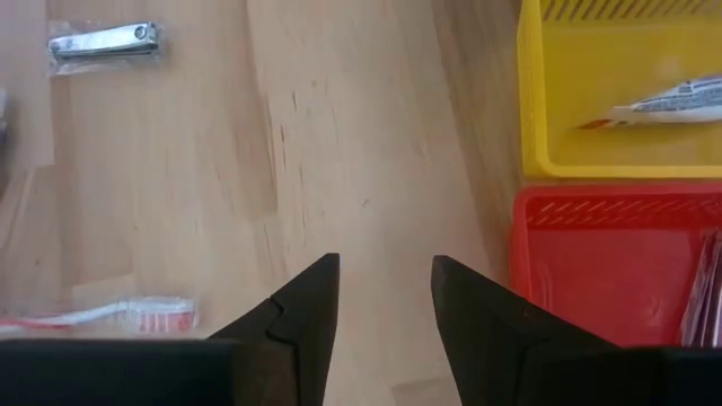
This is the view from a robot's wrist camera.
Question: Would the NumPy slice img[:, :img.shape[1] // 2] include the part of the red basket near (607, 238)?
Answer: no

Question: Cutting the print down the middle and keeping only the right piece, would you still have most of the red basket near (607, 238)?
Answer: yes

